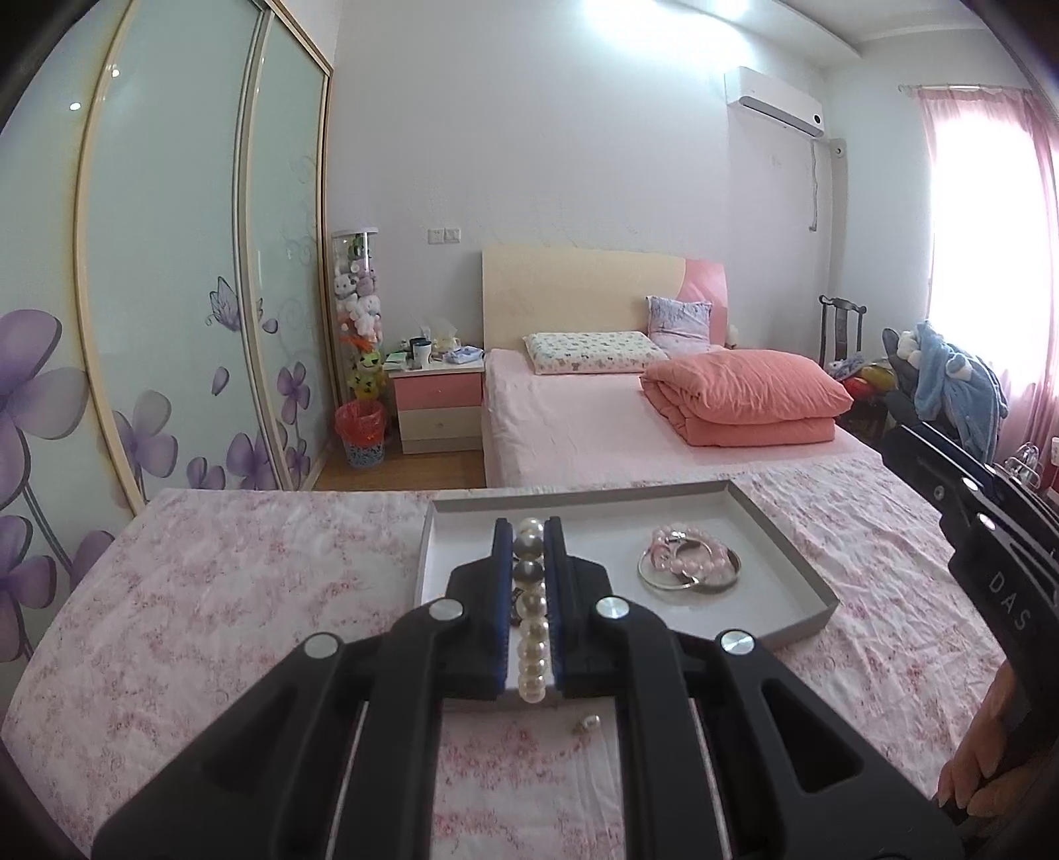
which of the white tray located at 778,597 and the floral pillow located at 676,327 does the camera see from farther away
The floral pillow.
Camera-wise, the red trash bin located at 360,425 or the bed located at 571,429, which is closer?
The bed.
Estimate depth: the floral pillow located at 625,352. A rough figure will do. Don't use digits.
One hundred eighty-seven centimetres.
